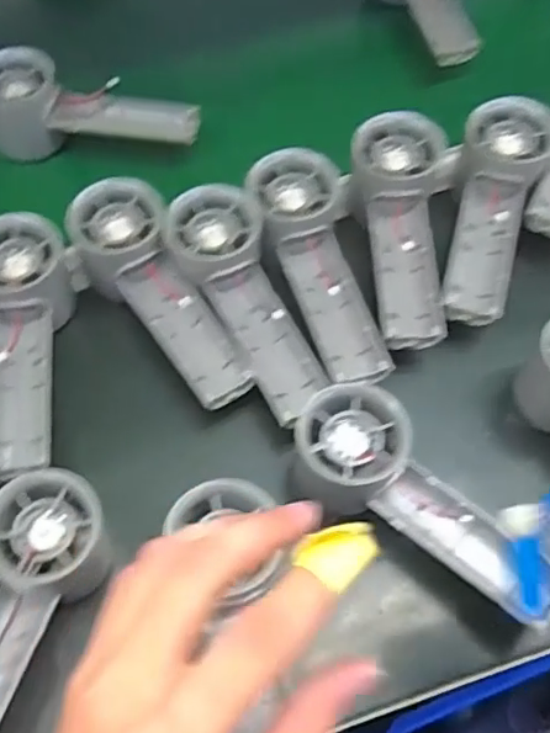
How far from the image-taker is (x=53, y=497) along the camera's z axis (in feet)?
1.129

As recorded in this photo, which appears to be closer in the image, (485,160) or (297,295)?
(297,295)

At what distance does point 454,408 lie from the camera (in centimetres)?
44.5

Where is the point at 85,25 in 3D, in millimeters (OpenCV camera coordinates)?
(-296, -529, 1102)

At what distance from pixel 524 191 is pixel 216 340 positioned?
221 mm

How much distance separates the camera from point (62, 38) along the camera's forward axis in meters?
1.099

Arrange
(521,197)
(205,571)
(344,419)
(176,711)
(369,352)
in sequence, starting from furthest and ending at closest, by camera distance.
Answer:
(521,197) → (369,352) → (344,419) → (205,571) → (176,711)

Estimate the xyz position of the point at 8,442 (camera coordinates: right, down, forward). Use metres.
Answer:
(-0.150, 0.043, 0.376)

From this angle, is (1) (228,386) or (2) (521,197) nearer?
(1) (228,386)

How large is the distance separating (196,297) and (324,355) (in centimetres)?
8.7

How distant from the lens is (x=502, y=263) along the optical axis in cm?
45.1

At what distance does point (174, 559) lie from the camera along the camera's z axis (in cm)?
20.5

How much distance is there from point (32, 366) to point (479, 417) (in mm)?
276

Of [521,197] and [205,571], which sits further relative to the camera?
[521,197]

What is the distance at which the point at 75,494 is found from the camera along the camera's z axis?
0.340 m

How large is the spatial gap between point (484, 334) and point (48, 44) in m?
0.933

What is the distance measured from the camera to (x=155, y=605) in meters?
0.196

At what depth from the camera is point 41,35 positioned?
1.074m

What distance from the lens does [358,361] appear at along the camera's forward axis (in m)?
0.415

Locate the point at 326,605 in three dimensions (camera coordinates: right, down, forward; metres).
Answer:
(0.015, 0.069, 0.196)

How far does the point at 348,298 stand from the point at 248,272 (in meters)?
0.064

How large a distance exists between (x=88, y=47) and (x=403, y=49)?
646mm

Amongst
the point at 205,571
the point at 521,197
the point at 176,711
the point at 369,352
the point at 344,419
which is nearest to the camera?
the point at 176,711
